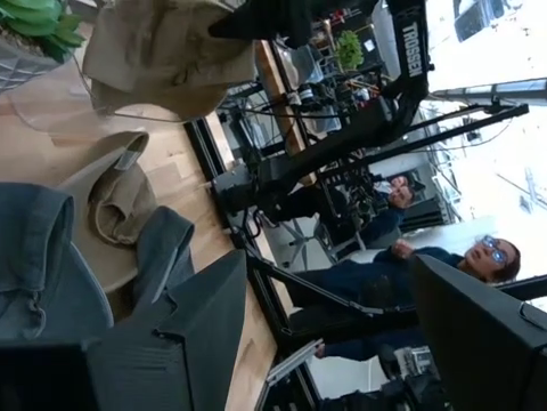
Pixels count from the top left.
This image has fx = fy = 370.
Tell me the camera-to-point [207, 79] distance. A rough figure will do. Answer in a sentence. From the viewpoint of this photo, point [207, 79] is 481 millimeters away.
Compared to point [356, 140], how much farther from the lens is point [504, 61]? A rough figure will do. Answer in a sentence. Subtracting the depth of point [356, 140] from that of point [504, 61] gives 2916 millimeters.
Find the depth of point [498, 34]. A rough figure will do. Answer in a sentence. The depth of point [498, 34] is 3614 millimeters.
